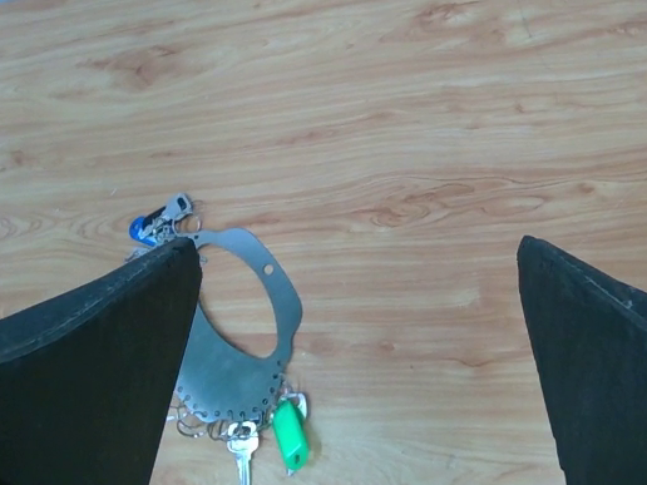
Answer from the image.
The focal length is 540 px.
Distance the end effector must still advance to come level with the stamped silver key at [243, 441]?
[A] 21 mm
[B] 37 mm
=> [A]
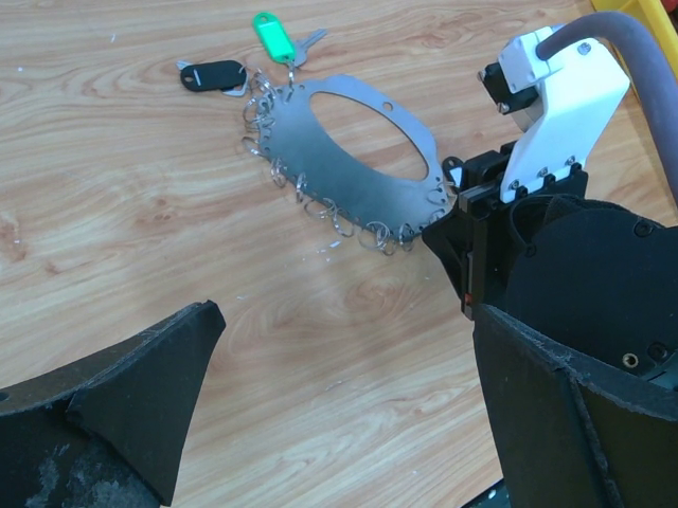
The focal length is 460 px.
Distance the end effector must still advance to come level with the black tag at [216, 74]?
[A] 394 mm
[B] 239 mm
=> [B]
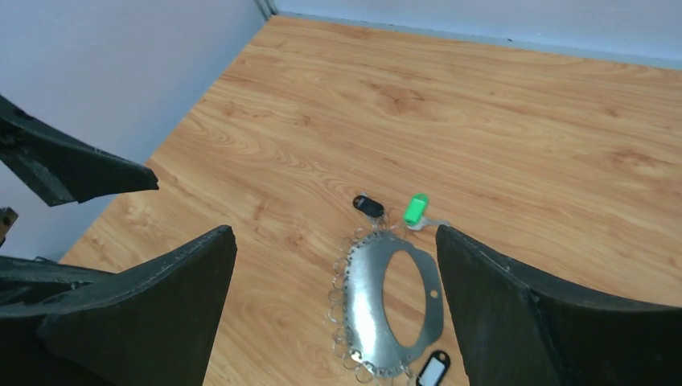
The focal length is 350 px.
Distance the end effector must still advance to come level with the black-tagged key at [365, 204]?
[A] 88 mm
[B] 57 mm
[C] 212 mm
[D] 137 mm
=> [C]
